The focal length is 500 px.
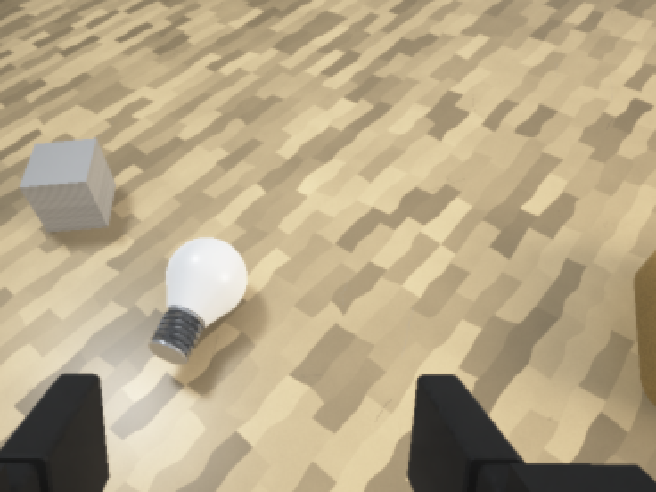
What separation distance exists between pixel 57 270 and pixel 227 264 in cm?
9.6

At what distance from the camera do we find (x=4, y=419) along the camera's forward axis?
181 millimetres

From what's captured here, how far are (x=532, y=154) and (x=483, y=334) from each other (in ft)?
0.391

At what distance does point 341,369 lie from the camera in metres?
0.201

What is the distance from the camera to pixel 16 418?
18.1cm

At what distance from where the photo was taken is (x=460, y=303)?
8.81 inches

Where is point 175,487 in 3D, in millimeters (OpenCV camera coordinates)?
(-54, 86, 169)

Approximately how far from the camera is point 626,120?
0.306 meters

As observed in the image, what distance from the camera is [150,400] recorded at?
18.9cm

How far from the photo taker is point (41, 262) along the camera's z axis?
0.231 meters

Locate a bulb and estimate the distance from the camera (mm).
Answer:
[196,295], 189 mm

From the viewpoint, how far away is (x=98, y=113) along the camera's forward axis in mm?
307

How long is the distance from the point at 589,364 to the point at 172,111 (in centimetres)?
25.8

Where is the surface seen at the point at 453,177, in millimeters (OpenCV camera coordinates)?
(63, -35, 274)

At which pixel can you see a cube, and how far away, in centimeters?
(68, 186), 22.3 centimeters
